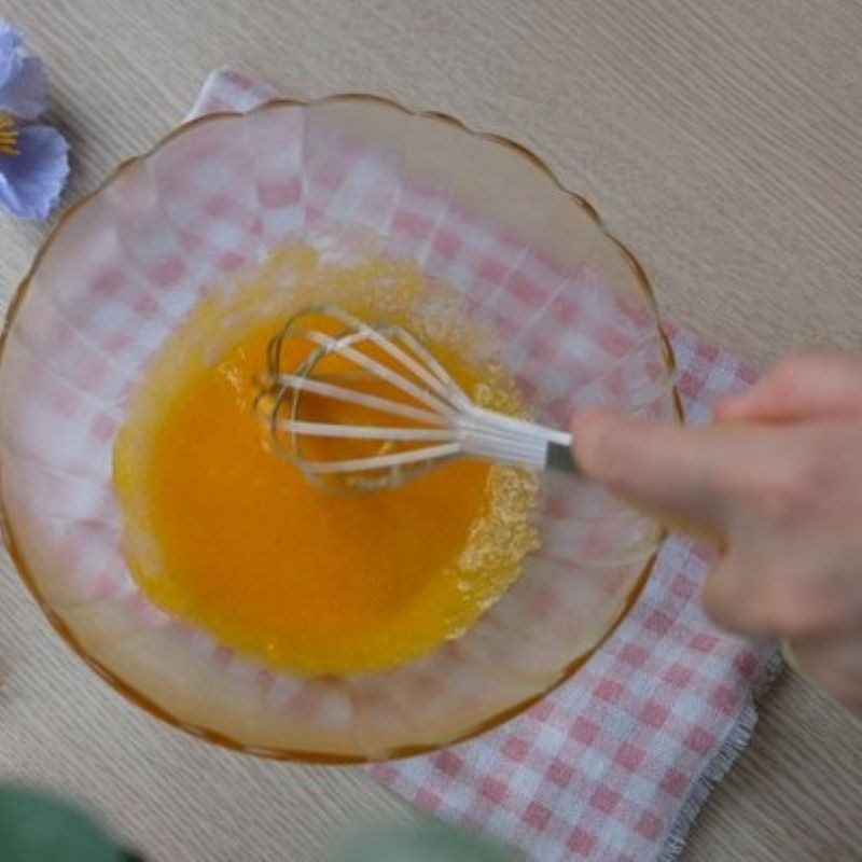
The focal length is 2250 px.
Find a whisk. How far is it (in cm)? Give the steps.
Position in the image: (383, 406)
Opposite edges: (266, 372), (574, 464)
Size in the image = √((574 − 266)² + (464 − 372)²) = 321 px
Real size ≈ 10.5 cm
Depth = focal length × real size / size in the image = 2250 × 10.5 / 321 = 73.6 cm
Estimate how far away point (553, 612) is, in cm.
73.8
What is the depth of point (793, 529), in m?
0.577
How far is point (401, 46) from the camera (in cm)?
78.3
